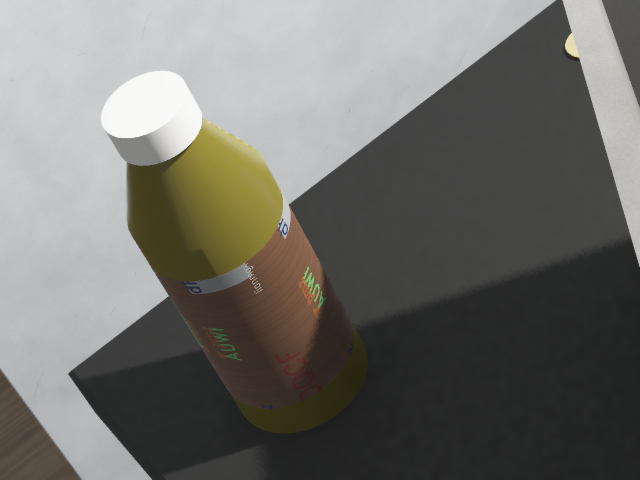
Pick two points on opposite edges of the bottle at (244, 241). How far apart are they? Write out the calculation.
Actual span ≈ 5.0 cm
Opposite edges: (163, 286), (293, 214)
Span in pixels = sqrt((293 - 163)^2 + (286 - 214)^2) = 149 px
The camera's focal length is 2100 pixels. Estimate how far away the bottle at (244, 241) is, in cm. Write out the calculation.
Distance = focal length * actual span / span in pixels = 2100 * 5.0 / 149 = 70.5 cm
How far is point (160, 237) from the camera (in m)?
0.689
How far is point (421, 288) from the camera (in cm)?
78.1
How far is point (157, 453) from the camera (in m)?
0.773
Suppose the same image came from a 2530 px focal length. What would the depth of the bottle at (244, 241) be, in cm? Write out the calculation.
Distance = focal length * actual span / span in pixels = 2530 * 5.0 / 149 = 84.9 cm
